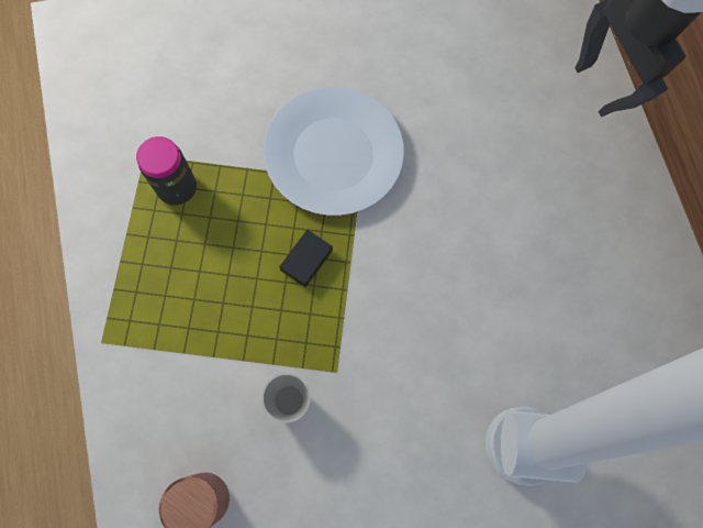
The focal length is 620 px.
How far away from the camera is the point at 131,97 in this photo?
1057mm

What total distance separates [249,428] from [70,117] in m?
0.60

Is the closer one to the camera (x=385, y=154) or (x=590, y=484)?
(x=590, y=484)

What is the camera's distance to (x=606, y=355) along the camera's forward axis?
0.97 m

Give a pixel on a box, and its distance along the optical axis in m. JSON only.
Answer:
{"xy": [305, 259], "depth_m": 0.963}

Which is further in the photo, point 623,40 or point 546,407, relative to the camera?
point 546,407

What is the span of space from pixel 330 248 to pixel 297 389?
0.22m

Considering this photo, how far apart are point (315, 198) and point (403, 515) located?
19.73 inches

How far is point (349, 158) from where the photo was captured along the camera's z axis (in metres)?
1.04

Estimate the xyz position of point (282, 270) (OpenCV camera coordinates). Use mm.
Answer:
(-107, 9, 964)

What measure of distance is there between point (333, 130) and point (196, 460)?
1.866 feet

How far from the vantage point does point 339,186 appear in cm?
102.2

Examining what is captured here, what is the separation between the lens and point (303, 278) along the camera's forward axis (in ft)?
3.13

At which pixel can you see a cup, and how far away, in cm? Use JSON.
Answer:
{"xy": [286, 397], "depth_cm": 92.8}

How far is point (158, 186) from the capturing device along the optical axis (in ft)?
3.04

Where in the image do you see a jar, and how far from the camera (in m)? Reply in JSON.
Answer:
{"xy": [166, 171], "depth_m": 0.892}

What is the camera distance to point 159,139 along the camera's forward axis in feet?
2.97

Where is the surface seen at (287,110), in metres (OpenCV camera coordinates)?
(-0.108, -0.258, 1.038)

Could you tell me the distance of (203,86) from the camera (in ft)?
3.50

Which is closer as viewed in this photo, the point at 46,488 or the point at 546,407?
the point at 546,407

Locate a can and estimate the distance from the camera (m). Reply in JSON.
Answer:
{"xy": [194, 502], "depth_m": 0.786}
